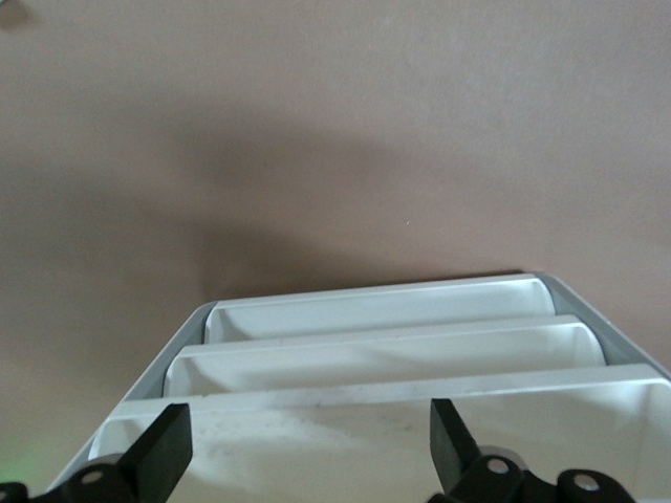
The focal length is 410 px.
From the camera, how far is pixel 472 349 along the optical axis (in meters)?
0.240

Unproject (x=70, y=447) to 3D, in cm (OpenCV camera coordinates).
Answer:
(-26.7, 19.2, 40.2)

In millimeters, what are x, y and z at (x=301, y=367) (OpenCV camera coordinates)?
(-23, 69, 251)

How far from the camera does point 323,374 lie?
24.9 cm

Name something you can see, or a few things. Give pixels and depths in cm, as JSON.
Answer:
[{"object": "white plastic drawer", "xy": [397, 415], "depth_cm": 18.0}, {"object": "cabinet", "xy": [419, 346], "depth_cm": 24.2}]

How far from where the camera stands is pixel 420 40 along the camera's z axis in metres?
0.261

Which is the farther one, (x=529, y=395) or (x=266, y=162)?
(x=266, y=162)

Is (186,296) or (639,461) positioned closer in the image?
(639,461)

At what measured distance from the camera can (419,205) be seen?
30.0cm

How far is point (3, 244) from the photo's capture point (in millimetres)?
324

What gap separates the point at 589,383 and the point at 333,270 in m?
0.193

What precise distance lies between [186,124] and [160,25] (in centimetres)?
6.2

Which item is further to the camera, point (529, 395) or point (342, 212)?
point (342, 212)

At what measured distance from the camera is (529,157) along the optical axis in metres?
0.285

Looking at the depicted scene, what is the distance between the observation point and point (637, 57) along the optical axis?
10.22 inches

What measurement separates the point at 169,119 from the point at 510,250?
0.268 m

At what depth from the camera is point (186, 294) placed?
1.098 feet

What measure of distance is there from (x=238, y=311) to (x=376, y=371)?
0.426 feet
